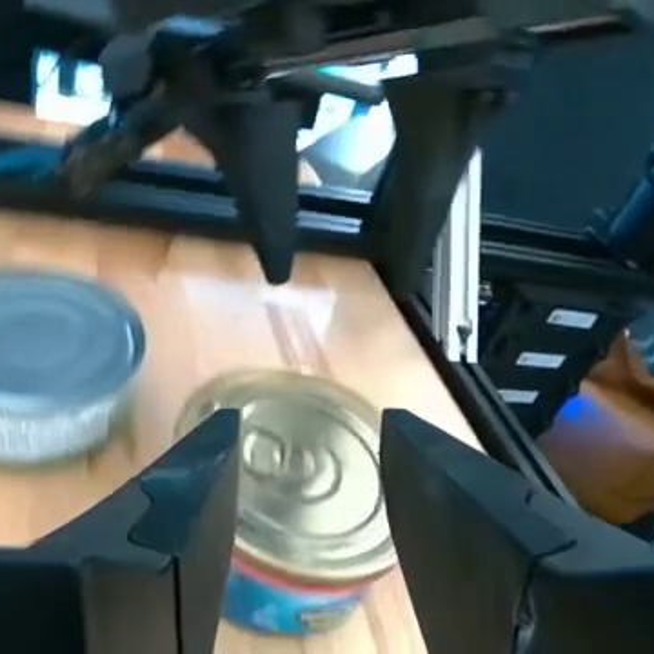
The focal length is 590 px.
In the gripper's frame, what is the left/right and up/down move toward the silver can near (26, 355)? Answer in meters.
0.091 left and 0.025 down
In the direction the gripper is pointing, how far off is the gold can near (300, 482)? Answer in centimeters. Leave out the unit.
6.1
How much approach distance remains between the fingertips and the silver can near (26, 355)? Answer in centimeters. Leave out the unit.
10.1
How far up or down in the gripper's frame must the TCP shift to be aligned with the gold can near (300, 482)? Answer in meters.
0.052 down
